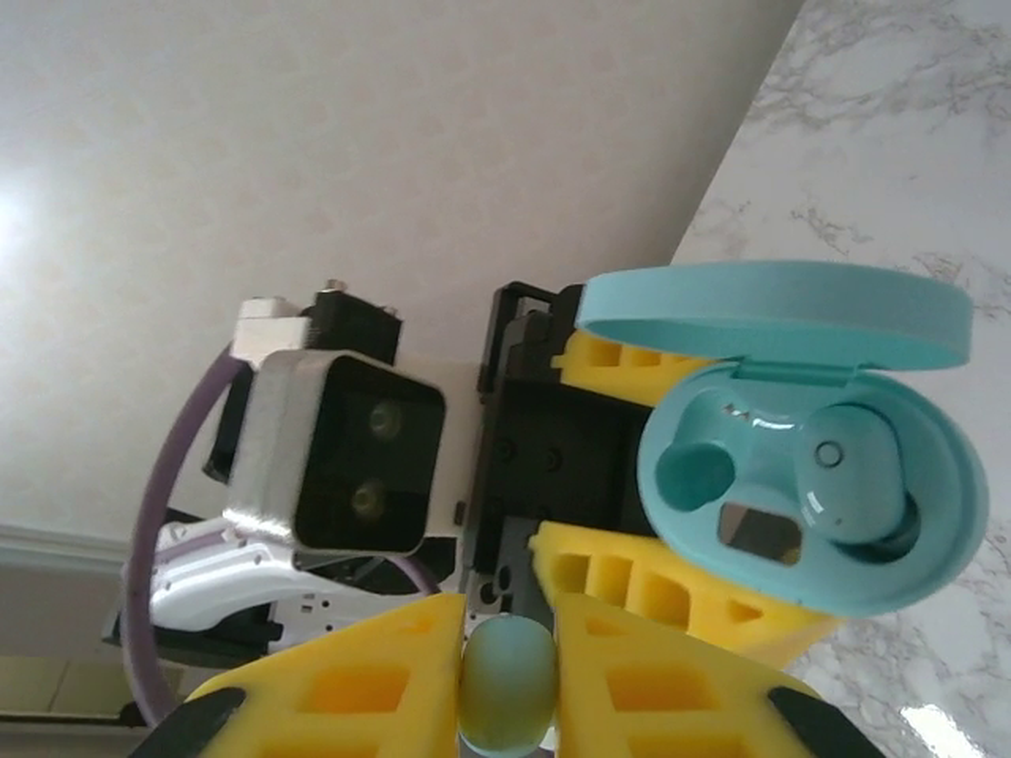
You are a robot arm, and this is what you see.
hey, in this photo is the glossy pale teal oval earbud near (x=511, y=659) on the left or right side of the small teal rounded plastic earbud near (x=850, y=485)?
left

Against the small teal rounded plastic earbud near (x=850, y=485), is the glossy pale teal oval earbud near (x=511, y=659) down or up in the picture?
down

Relative to the charging case near (x=729, y=316), which way is the glossy pale teal oval earbud near (x=511, y=659) in the photo: right or left?
left

Answer down or up: on screen, which way is the glossy pale teal oval earbud near (x=511, y=659) from the charging case near (x=729, y=316)?
down

